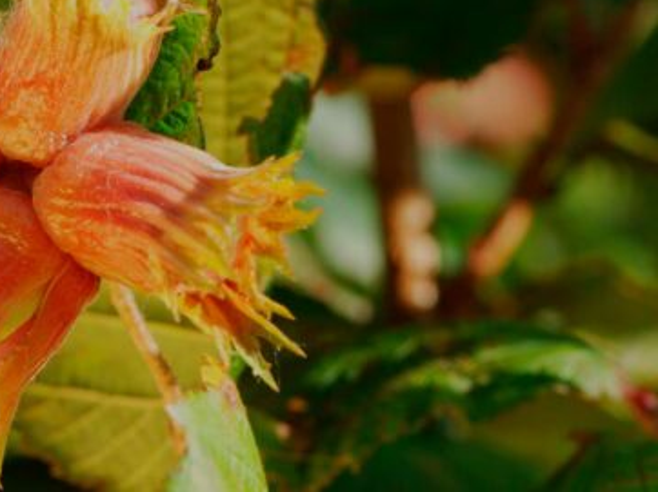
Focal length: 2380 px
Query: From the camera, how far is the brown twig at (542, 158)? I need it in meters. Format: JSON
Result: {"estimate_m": 0.455}
